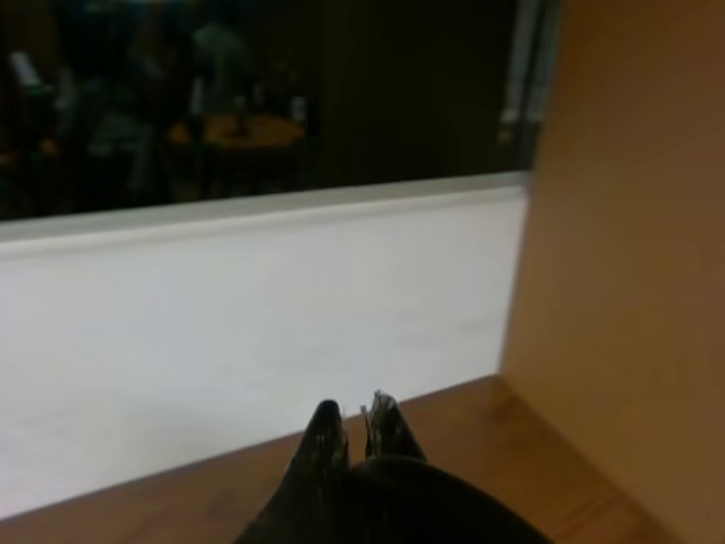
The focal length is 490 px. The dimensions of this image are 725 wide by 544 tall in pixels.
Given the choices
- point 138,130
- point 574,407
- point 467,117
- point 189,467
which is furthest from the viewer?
point 138,130

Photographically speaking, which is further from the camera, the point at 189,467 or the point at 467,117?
the point at 467,117

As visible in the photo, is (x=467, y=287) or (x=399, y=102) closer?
(x=467, y=287)

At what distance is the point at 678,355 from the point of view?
2.023 feet

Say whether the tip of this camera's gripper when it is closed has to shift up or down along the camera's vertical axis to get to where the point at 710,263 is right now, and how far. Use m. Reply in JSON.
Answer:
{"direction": "up", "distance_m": 0.044}

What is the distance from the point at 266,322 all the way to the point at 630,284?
1.618 ft

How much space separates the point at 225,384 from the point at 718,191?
65.2 centimetres

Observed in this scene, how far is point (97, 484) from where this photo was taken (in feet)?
2.177

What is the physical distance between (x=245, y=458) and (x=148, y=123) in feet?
4.038

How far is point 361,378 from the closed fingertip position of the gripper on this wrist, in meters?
0.726

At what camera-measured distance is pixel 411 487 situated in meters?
0.062

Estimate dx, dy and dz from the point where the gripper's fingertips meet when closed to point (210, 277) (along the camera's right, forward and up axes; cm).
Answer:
(-19.0, 52.4, 2.8)

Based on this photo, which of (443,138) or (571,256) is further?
(443,138)

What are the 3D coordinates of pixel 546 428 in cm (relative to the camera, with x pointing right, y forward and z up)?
(31.0, 83.7, -26.4)

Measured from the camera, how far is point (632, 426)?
0.694 metres

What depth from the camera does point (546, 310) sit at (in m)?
0.801

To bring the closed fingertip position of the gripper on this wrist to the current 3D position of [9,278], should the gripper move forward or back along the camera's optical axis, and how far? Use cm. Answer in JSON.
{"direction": "forward", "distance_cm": 41.9}

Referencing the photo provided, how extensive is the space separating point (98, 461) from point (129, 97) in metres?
1.233

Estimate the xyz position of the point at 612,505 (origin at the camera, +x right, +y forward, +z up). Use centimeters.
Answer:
(35.5, 70.4, -33.2)

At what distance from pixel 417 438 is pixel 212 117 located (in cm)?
129.3

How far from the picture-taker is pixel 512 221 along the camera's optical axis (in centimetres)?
81.6

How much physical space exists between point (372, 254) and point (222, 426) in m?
0.337

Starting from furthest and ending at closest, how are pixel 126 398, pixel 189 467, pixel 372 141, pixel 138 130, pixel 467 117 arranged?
pixel 138 130
pixel 372 141
pixel 467 117
pixel 189 467
pixel 126 398

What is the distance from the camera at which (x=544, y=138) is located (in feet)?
2.440

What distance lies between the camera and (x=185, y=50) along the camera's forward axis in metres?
1.517

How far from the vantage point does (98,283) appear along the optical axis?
558mm

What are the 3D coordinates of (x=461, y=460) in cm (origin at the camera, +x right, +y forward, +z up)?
(15.2, 76.2, -29.1)
